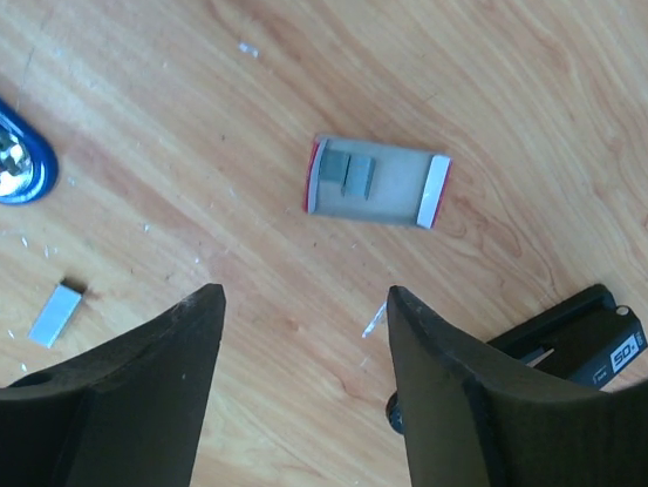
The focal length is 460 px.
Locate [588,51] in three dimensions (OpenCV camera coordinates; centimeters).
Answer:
(12.9, -9.4, 21.8)

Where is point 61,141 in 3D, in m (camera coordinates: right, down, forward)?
(-0.120, -0.047, 0.206)

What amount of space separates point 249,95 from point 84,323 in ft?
0.485

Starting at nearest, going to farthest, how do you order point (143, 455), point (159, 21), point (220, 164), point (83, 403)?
point (83, 403) < point (143, 455) < point (159, 21) < point (220, 164)

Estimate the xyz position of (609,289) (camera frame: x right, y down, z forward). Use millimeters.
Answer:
(173, 28, 274)

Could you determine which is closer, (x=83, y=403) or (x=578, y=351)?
(x=83, y=403)

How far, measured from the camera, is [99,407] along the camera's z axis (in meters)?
0.067

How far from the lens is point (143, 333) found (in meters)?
0.101

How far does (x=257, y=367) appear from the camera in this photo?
0.870ft

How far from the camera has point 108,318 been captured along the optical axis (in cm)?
24.2

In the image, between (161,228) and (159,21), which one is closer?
(159,21)

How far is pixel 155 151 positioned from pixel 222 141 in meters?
0.032

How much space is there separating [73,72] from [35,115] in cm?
2.7

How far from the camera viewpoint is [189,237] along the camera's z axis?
0.757 ft

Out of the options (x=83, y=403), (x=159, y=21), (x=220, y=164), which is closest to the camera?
(x=83, y=403)

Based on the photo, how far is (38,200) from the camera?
0.214m

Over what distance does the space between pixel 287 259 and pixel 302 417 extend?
0.351 feet

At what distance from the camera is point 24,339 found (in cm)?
24.1

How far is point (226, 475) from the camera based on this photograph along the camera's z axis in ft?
0.964

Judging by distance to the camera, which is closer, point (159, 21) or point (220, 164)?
point (159, 21)

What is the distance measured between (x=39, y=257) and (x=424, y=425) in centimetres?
21.0

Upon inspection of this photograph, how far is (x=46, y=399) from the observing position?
5.6 centimetres

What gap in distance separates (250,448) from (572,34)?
29.2cm
